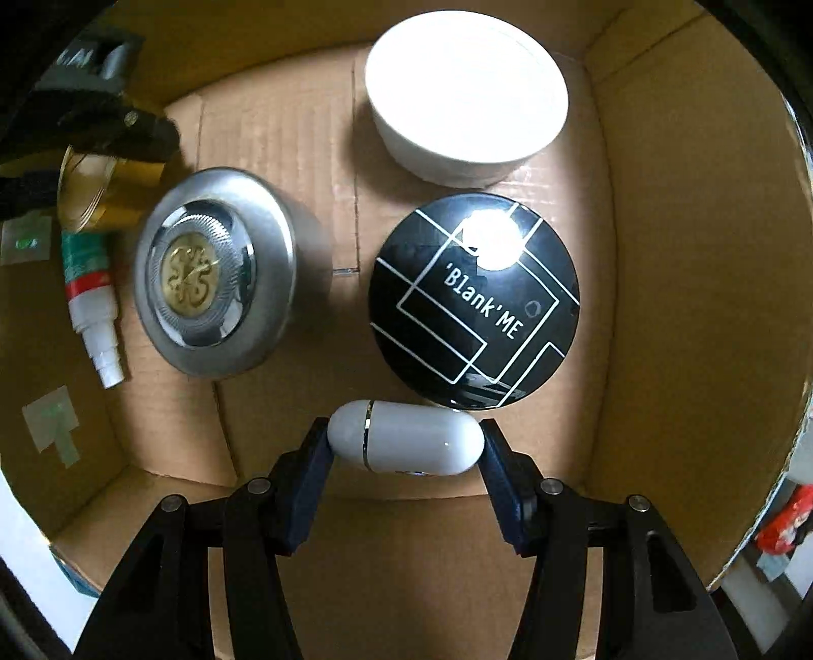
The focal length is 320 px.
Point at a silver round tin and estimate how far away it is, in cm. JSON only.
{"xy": [213, 271], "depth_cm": 7.2}
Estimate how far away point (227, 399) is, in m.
0.134
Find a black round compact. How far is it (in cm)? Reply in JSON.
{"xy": [475, 300], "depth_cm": 9.8}
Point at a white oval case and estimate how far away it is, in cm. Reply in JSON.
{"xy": [403, 443], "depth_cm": 9.4}
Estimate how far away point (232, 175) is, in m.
0.072
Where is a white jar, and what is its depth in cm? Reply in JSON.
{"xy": [465, 94], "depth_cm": 6.4}
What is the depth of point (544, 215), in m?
0.112
